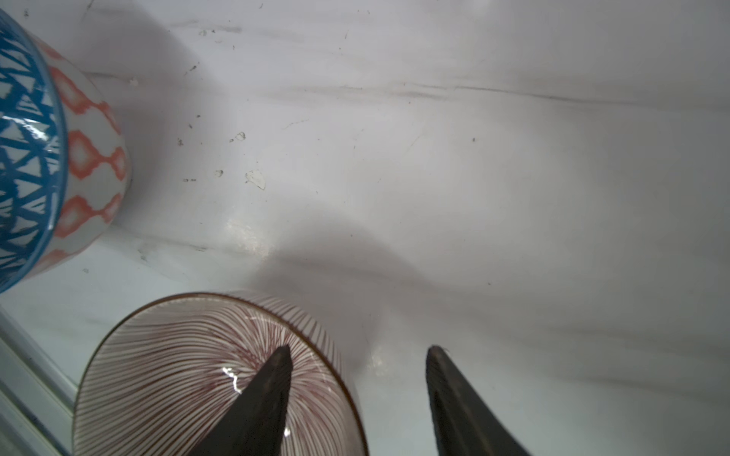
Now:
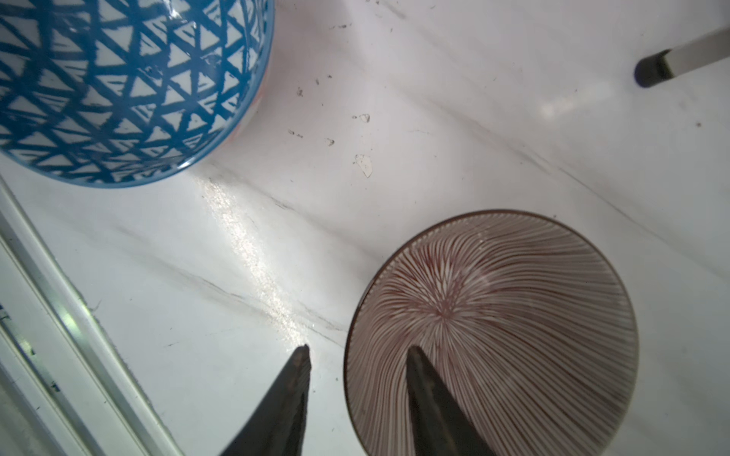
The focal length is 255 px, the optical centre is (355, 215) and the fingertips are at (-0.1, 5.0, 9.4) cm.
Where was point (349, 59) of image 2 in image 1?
[208, 92]
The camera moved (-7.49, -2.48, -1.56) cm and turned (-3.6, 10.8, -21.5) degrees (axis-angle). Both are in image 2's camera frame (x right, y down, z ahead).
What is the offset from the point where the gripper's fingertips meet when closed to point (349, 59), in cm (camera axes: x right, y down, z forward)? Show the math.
Match in image 1: (208, 92)
Lens distortion: small
With the camera's turn undone = (208, 92) rotated by (3.6, -10.8, 21.5) degrees = (200, -9)
Parallax in x = 200 − 349 = -149 px
Pixels from centre = 200 − 355 = -155 px
Depth = (focal length × move right − pixels from centre × move ahead) / parallax = (255 × (-7.49) − (-155) × (-1.56)) / (-149) = (-1909.95 − 241.8) / (-149) = -2151.75 / (-149) = 14.4 cm
Right of the camera ≈ -0.3 cm
Down from the camera ≈ -8.3 cm
Offset = (right, down, depth) − fingertips = (-0.3, -8.3, 14.4) − (-0.1, 5.0, 9.4) = (-0.2, -13.3, 5.0) cm
Would closing now pinch that exact spot? no
